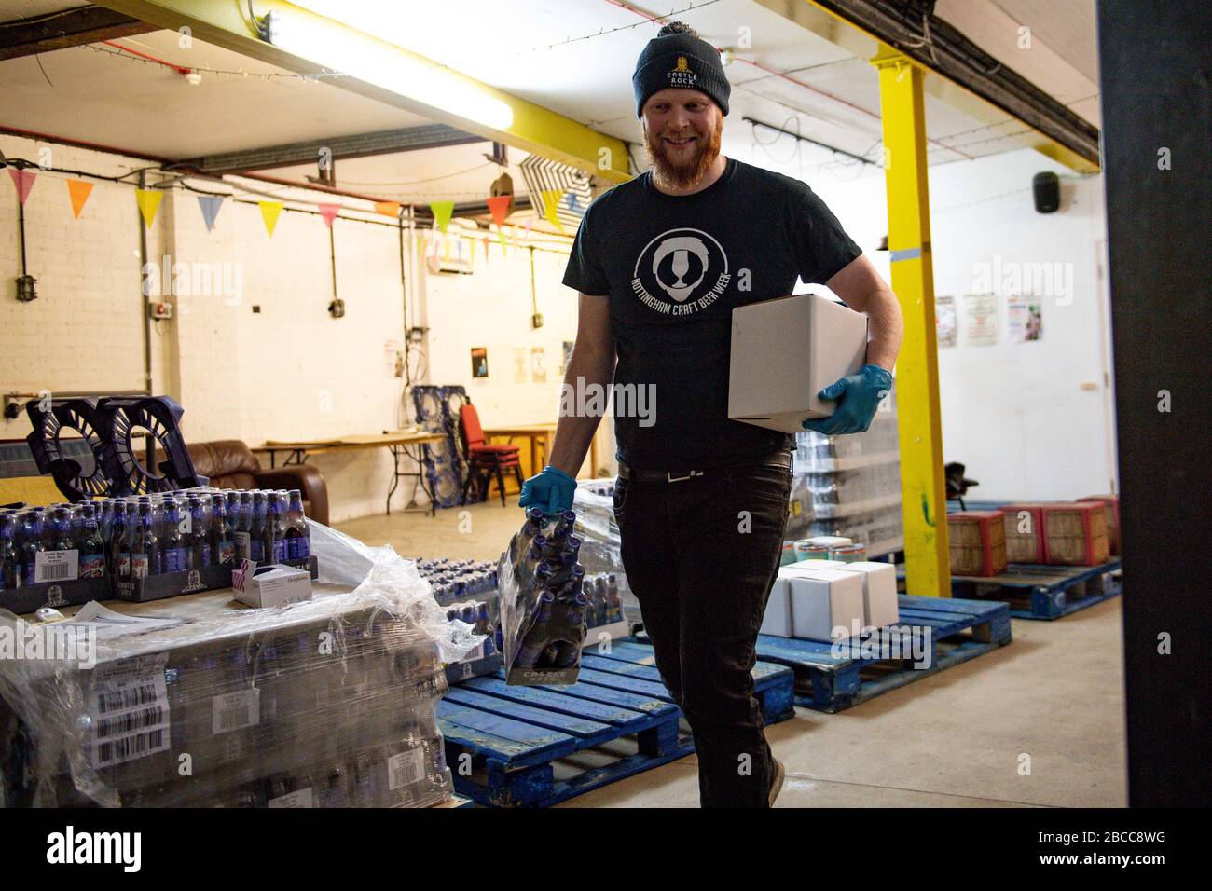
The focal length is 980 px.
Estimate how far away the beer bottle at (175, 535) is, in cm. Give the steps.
Opposite edges: (177, 497), (177, 572)
Physical span: about 22.8 cm
Span in the image = 572 - 497 = 75 px
Depth = focal length * physical span / span in the image = 980 * 22.8 / 75 = 297.9 cm
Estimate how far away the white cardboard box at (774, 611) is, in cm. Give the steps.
Opposite edges: (783, 577), (775, 637)
Physical span: about 28.6 cm
Span in the image = sqrt((783 - 775)^2 + (637 - 577)^2) = 61 px
Depth = focal length * physical span / span in the image = 980 * 28.6 / 61 = 459.5 cm
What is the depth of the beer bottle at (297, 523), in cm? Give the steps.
Opposite edges: (292, 490), (301, 566)
Physical span: about 24.9 cm
Span in the image = sqrt((301 - 292)^2 + (566 - 490)^2) = 77 px
Depth = focal length * physical span / span in the image = 980 * 24.9 / 77 = 316.9 cm
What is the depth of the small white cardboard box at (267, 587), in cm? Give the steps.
Opposite edges: (232, 584), (312, 584)
Physical span: about 23.2 cm
Span in the image = 312 - 232 = 80 px
Depth = focal length * physical span / span in the image = 980 * 23.2 / 80 = 284.2 cm
